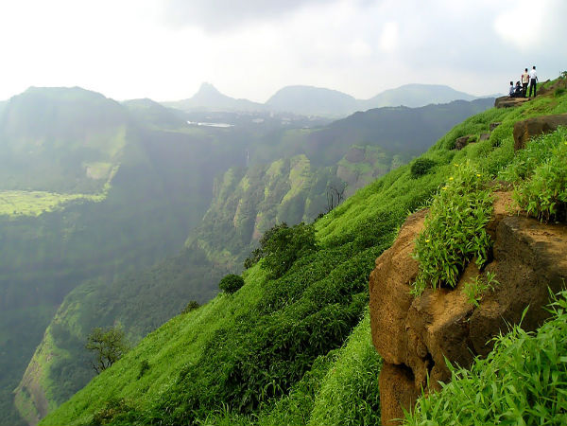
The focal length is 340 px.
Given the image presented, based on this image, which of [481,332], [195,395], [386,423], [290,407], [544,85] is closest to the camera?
[481,332]

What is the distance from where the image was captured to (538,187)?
3545 millimetres

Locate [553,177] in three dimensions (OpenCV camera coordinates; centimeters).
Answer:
(277, -36, 346)

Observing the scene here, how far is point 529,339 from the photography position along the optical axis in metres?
2.45

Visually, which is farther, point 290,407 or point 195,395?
point 195,395

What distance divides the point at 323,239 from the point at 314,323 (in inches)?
468

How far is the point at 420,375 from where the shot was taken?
4.07 meters

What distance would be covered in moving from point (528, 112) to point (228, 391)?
69.3ft

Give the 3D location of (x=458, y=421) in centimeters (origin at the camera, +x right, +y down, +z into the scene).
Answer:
(131, 156, 252)

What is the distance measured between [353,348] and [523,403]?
501 cm

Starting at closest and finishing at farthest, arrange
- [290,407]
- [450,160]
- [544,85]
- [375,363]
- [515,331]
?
[515,331] → [375,363] → [290,407] → [450,160] → [544,85]

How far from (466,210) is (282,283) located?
12.1 meters

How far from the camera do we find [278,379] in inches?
336

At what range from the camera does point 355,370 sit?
6164 mm

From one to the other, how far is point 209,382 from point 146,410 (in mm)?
2696

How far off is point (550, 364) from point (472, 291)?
4.05 feet

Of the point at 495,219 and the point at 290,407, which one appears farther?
the point at 290,407

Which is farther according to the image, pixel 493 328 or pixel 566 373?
pixel 493 328

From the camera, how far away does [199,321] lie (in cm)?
2261

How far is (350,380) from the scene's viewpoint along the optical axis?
609cm

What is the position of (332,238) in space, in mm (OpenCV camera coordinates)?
(2784, 1432, 19281)

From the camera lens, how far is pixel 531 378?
2299 mm

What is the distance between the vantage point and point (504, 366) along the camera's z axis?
2518mm
